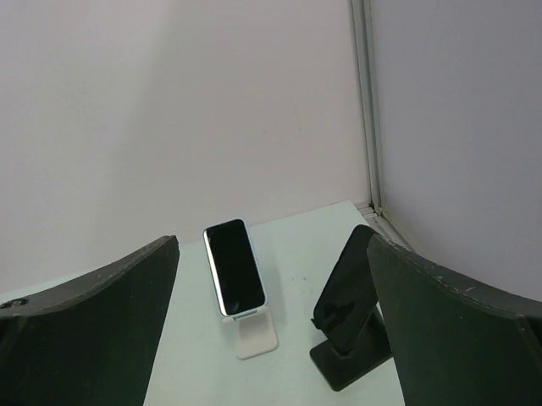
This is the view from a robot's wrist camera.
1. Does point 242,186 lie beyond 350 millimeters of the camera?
Yes
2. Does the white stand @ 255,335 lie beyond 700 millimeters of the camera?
No
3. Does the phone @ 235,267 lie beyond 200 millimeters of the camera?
Yes
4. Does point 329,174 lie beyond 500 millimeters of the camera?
Yes
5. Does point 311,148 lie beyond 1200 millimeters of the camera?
No
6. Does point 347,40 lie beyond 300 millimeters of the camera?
Yes
